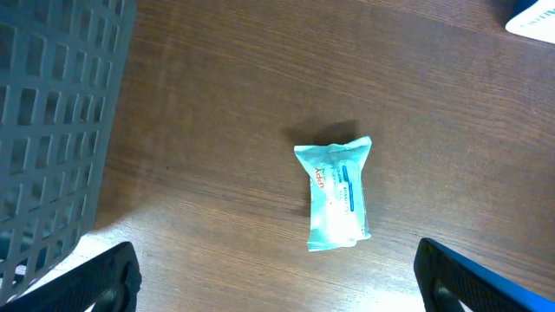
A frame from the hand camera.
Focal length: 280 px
> Is the gripper currently to the right of the unscanned teal wipes packet, so that it must move left? Answer yes or no.
No.
> By how much should the gripper move forward to bring its tips level with the unscanned teal wipes packet?
189 millimetres.
